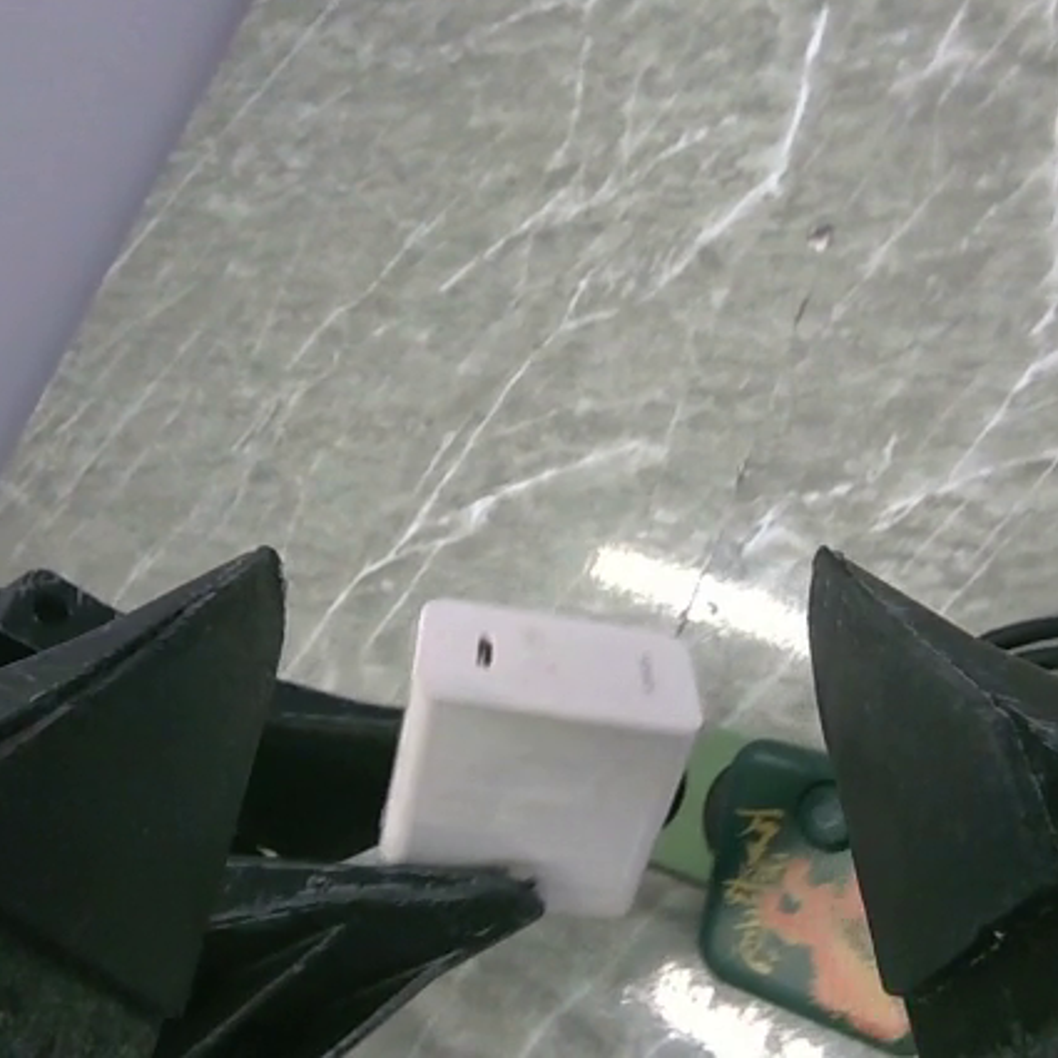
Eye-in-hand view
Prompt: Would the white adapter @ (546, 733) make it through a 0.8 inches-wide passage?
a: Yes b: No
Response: b

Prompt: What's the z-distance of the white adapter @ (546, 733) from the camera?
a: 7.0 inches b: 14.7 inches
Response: a

